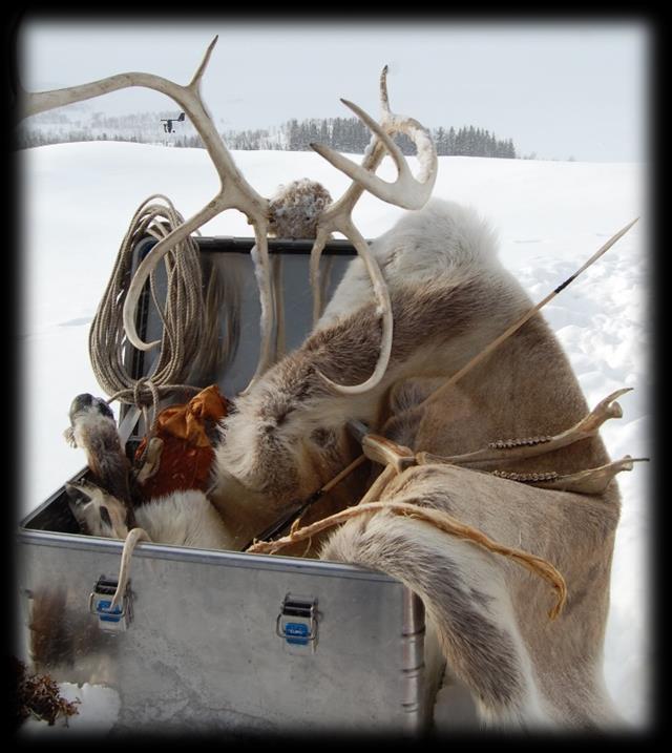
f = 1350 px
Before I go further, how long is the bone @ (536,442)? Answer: 0.31 metres.
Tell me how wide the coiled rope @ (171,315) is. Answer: 0.20 metres.
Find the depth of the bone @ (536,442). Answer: 2.01 metres.
